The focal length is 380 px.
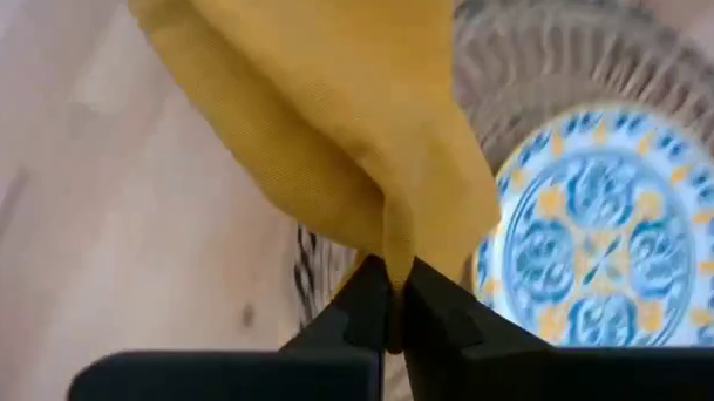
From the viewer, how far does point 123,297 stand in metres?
0.21

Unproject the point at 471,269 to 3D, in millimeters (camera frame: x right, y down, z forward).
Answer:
(68, 41, 225)

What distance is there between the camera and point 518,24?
0.848 feet

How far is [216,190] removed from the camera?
0.720 ft

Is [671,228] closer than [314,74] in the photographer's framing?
No

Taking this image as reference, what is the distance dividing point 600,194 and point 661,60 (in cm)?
12.0

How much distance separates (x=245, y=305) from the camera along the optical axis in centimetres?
22.0

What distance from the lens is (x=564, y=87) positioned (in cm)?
26.5

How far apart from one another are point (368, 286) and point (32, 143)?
8.66 inches

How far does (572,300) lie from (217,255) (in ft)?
0.75

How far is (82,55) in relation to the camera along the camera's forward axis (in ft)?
0.68

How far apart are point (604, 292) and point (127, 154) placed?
0.31 meters

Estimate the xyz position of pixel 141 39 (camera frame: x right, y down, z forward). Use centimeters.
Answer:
(-12.2, -9.1, 21.4)

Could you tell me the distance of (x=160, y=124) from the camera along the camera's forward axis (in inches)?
8.44

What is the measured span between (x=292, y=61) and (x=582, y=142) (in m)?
0.23

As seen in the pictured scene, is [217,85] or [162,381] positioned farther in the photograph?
[217,85]

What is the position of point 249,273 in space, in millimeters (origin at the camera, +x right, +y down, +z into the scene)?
(-63, 43, 221)

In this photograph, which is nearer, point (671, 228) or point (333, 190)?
point (333, 190)

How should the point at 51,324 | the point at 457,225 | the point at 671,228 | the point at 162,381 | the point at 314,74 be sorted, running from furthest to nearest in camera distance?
the point at 671,228, the point at 51,324, the point at 457,225, the point at 314,74, the point at 162,381

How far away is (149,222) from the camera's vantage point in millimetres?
212

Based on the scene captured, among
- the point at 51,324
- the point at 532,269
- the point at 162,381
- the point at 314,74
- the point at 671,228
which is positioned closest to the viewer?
the point at 162,381

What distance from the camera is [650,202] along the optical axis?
264 mm
